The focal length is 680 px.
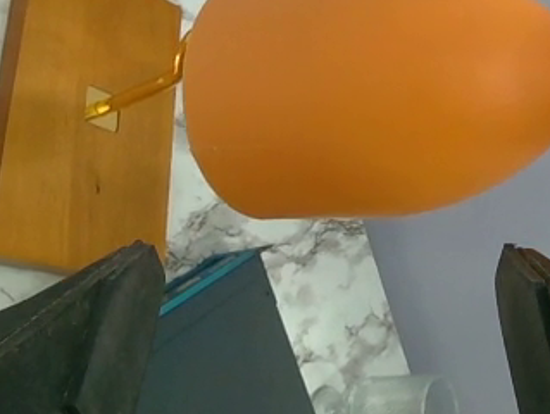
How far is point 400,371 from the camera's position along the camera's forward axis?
72.9 centimetres

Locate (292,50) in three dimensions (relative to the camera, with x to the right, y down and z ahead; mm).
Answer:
(5, -43, 184)

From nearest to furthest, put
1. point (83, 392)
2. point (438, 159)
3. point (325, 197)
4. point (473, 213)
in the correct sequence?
1. point (83, 392)
2. point (438, 159)
3. point (325, 197)
4. point (473, 213)

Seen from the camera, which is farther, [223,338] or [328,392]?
[328,392]

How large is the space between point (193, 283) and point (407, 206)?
286 mm

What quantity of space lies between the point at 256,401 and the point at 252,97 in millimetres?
330

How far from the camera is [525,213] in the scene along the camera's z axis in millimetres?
653

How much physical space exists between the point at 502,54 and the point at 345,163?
0.050m

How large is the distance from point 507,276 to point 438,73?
5.4 centimetres

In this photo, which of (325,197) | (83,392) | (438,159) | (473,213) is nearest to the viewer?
(83,392)

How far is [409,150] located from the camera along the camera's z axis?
173 millimetres

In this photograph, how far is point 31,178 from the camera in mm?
400

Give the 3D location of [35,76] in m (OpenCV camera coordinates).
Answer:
(-0.139, -0.077, 0.412)

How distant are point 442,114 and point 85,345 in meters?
0.100

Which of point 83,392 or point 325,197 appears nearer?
point 83,392

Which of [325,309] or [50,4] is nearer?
[50,4]

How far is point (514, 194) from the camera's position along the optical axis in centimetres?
65.4

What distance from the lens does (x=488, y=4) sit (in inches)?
6.55

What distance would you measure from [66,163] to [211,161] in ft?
0.785

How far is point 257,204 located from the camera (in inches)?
8.30

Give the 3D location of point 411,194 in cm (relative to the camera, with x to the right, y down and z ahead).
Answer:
(3.8, -0.4, 18.3)

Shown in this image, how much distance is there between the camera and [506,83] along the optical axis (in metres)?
0.161

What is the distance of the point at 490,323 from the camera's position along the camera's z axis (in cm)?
71.0
